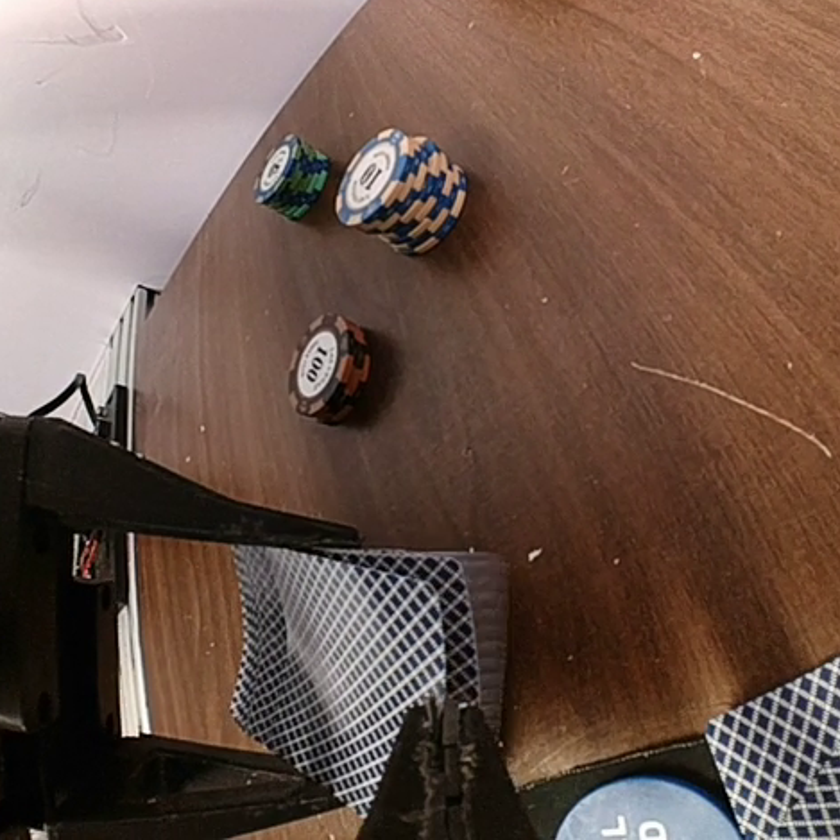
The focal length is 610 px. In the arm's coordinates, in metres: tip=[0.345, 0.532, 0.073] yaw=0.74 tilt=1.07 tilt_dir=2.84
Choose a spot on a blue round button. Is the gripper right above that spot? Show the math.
Blue round button: at (636, 808)
Going straight down, the gripper lands at: (599, 708)
Offset right in the picture: about 0.012 m
Offset up in the picture: about -0.024 m
Picture right, in the arm's axes = (cos(yaw), sin(yaw)) = (cos(0.74), sin(0.74)) = (0.738, 0.674)
Picture up, in the arm's axes = (-sin(yaw), cos(yaw)) = (-0.674, 0.738)
Move = offset right * picture right + offset up * picture up = 0.012 * (0.738, 0.674) + (-0.024) * (-0.674, 0.738) = (0.025, -0.010) m
Target = tip + move = (0.345, 0.532) + (0.025, -0.010) = (0.370, 0.522) m
Length of the move = sqrt(0.025^2 + (-0.010)^2) = 0.027 m
Lined up (within 0.02 m)? 0.027 >= 0.02, so no
